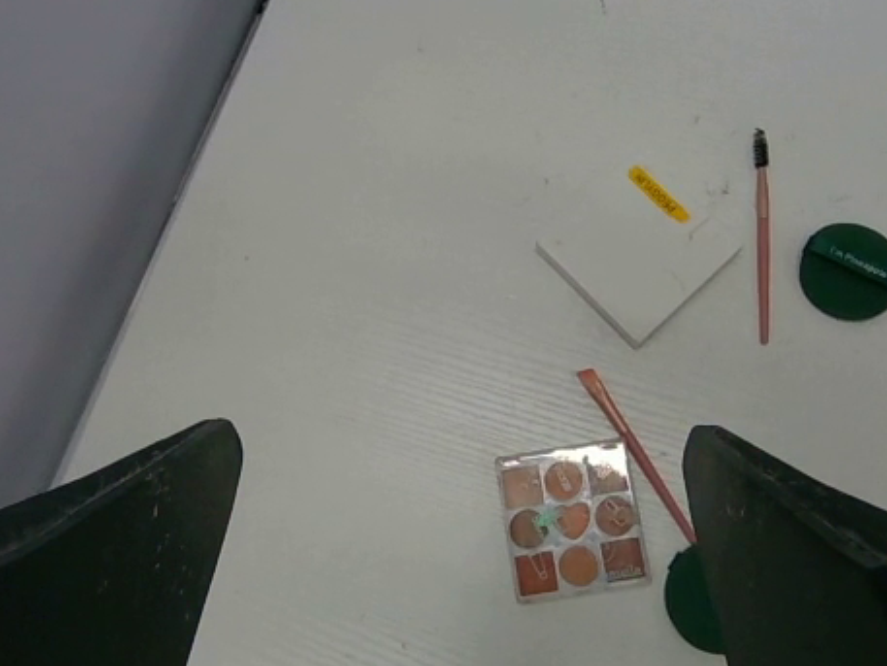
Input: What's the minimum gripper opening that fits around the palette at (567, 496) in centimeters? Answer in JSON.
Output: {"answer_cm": 6.4}
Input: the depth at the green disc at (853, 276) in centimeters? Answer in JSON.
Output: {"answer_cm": 38.0}
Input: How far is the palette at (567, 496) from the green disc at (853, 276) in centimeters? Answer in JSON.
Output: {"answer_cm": 18.1}
